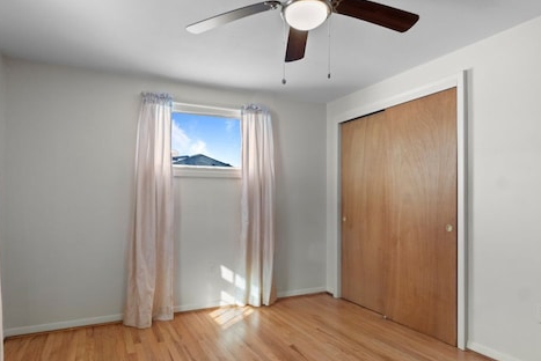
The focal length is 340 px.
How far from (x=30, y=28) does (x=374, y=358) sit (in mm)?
3379

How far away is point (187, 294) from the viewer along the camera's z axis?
3.44 m

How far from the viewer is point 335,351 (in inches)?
100.0

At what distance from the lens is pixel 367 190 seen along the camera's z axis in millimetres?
3656

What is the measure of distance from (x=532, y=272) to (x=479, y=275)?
36 centimetres

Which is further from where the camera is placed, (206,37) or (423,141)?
(423,141)

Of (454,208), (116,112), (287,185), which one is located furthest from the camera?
(287,185)

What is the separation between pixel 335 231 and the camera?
4.08 meters

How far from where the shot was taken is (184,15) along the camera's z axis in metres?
2.28

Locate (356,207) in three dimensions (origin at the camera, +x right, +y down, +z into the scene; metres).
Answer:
(0.96, 0.31, 3.81)

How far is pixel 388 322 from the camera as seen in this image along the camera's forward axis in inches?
125

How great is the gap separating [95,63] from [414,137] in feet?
9.47

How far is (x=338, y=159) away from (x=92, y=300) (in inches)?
118

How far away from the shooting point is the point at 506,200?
2.40m

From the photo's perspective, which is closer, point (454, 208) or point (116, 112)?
point (454, 208)

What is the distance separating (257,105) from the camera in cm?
385

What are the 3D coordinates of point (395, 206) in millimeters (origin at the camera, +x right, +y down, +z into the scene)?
(1208, 258, 3287)

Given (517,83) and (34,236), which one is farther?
(34,236)

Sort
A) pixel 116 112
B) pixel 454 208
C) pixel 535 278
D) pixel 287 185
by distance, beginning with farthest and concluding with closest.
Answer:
pixel 287 185 > pixel 116 112 > pixel 454 208 > pixel 535 278

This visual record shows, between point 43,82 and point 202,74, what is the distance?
136 centimetres

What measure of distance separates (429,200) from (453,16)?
1410 mm

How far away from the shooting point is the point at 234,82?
3560 millimetres

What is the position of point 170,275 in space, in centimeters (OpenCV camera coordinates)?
(-96, 93, 325)
